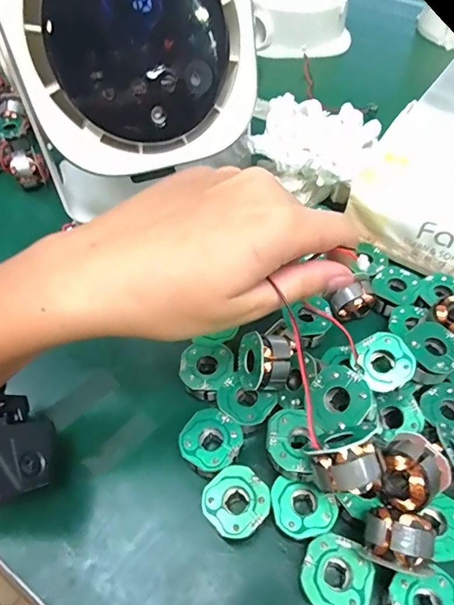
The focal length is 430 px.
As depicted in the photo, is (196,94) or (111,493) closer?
(111,493)

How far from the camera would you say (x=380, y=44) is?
1.812ft

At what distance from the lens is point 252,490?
205mm

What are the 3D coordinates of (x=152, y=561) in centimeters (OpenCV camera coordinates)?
(-3.6, 12.7, 20.9)

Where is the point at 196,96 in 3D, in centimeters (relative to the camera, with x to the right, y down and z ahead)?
(-1.9, -13.1, 28.2)

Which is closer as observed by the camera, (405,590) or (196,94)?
(405,590)

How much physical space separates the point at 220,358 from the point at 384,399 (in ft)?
0.311

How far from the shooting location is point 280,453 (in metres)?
0.196

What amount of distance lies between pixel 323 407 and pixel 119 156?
21.0 centimetres

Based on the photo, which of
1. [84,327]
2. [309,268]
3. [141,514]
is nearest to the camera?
[84,327]

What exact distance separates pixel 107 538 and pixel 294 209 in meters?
0.183

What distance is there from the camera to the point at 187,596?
19.7 centimetres

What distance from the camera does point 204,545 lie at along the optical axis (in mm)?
210

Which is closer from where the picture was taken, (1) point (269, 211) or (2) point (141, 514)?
(1) point (269, 211)

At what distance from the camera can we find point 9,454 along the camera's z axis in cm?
18.8

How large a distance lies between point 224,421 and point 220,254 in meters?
0.105

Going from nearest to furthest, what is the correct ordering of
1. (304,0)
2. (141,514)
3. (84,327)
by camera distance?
(84,327), (141,514), (304,0)

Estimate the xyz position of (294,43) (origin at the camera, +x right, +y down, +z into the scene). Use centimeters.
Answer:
(8.5, -32.1, 54.3)

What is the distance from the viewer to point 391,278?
11.24 inches

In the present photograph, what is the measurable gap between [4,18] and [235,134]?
14.4cm

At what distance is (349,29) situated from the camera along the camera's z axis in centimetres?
56.4

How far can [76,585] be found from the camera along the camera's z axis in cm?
20.2

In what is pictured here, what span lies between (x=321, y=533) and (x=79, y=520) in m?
0.123
